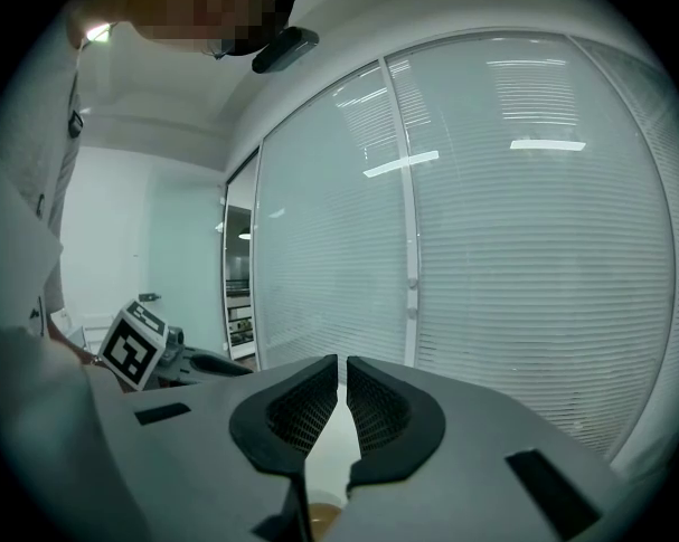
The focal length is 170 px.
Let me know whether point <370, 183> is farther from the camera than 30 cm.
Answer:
Yes
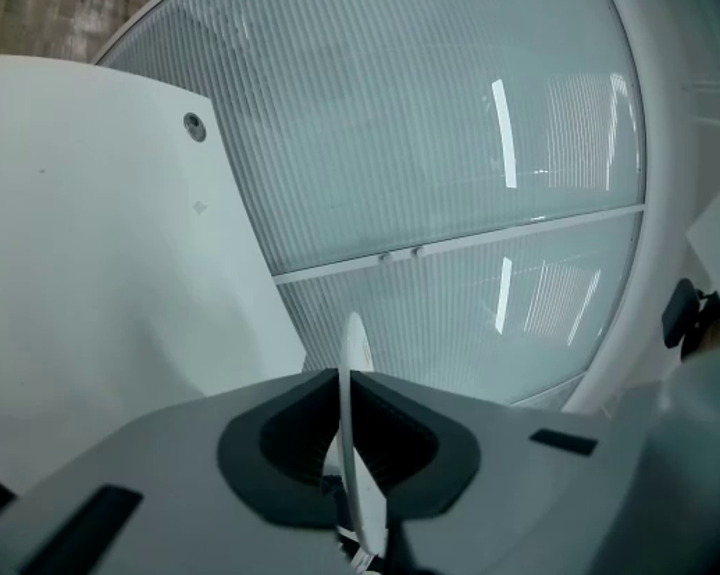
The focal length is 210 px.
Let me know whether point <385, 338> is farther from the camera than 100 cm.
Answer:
No
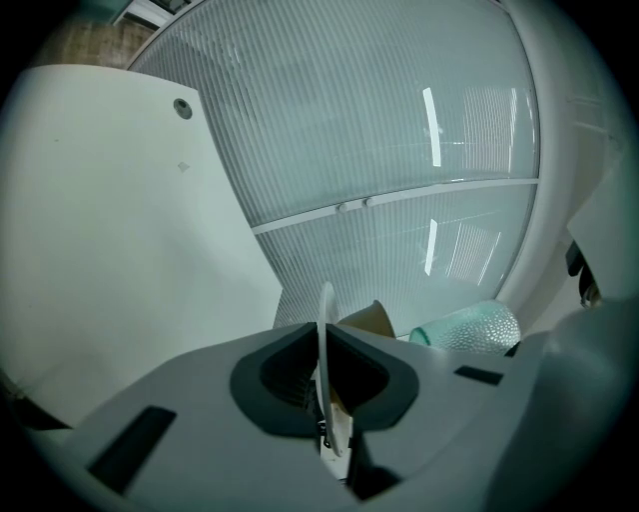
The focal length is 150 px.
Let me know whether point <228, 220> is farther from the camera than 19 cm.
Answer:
Yes
